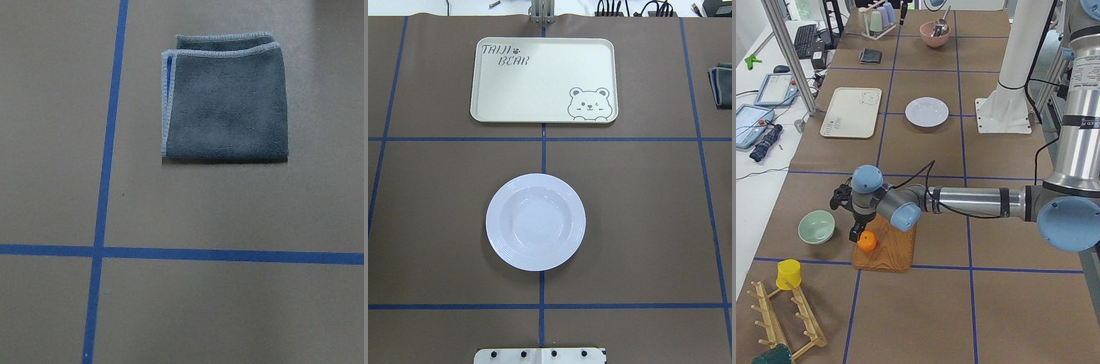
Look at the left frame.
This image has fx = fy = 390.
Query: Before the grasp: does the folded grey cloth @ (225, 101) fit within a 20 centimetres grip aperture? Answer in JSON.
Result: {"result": true}
